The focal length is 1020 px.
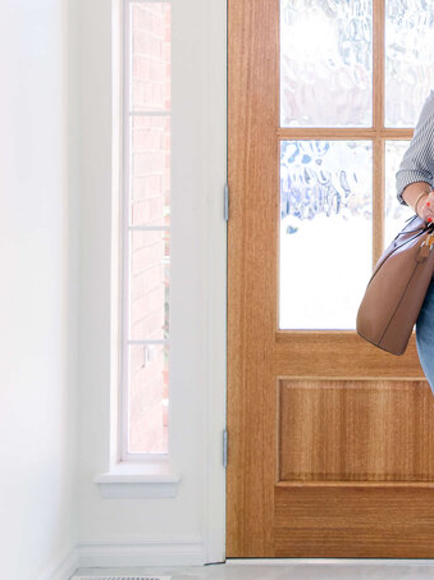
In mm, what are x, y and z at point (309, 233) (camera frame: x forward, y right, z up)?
(2921, 264, 161)

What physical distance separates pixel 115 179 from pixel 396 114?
82 cm

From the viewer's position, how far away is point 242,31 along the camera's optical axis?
2.84 metres

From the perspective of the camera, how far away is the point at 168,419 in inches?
119

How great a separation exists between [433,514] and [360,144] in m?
1.07

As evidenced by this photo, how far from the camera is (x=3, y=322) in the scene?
7.94ft

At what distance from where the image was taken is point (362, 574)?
2.90 metres

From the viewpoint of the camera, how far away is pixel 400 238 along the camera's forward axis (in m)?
2.26

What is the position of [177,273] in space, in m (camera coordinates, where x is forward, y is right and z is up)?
(2.92, -0.11, 0.05)

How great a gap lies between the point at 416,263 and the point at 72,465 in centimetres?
127

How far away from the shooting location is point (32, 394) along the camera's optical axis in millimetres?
2630

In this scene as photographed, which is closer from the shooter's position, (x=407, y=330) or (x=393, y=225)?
(x=407, y=330)

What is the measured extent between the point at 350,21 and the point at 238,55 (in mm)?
334

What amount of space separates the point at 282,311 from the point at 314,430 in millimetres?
349

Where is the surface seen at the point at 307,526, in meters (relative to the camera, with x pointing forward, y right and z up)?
(3.00, 0.26, -0.67)

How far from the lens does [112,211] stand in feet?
9.59

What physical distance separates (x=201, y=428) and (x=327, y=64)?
1.09 metres

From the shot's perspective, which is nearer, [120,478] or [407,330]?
[407,330]

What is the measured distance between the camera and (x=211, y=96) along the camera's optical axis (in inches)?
113

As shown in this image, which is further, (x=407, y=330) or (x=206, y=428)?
(x=206, y=428)

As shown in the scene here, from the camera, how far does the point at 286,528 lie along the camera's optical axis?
301cm
